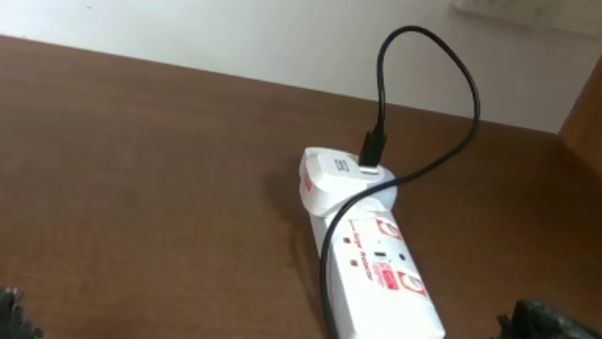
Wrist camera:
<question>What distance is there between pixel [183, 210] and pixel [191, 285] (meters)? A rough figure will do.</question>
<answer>0.08 m</answer>
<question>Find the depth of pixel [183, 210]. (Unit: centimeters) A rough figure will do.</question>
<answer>39 cm</answer>
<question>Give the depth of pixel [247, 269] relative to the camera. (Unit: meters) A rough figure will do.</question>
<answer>0.35 m</answer>
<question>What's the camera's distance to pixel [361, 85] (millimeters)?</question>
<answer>662 mm</answer>
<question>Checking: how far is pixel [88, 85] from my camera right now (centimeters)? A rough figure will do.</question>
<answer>51 cm</answer>
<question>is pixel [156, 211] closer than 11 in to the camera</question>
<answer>no</answer>
